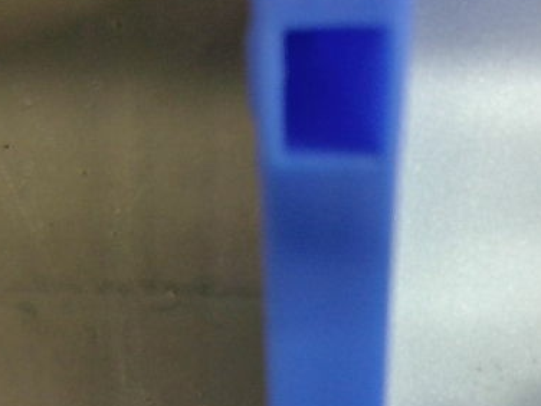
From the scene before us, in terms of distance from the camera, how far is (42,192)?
0.209 m

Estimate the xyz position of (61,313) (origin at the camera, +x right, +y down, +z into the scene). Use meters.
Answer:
(-0.071, 0.038, 0.225)

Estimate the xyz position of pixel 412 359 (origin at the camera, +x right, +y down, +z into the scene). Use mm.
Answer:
(48, 53, 223)

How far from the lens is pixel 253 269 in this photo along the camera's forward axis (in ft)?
0.727

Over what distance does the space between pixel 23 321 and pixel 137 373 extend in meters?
0.043

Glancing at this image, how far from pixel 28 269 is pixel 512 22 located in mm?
167

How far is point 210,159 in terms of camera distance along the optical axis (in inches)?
8.15

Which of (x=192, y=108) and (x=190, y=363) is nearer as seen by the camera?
(x=192, y=108)

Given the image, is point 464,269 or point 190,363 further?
point 190,363

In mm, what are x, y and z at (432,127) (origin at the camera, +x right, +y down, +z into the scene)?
(47, -22, 196)

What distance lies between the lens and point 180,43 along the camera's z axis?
19.4cm

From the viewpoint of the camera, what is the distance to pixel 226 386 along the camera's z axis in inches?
9.39

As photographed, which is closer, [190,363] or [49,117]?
[49,117]

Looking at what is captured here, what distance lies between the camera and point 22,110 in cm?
19.9

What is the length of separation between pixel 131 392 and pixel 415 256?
0.112 m

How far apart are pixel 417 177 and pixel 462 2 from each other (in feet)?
0.167

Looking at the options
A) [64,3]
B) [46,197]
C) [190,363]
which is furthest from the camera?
[190,363]

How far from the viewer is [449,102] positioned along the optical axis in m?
0.194

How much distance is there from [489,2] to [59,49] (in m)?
0.121

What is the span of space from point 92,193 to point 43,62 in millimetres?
42

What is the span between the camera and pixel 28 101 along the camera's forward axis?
0.651 ft

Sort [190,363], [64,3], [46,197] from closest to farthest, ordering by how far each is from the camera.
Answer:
[64,3] < [46,197] < [190,363]

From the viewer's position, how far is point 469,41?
0.188m
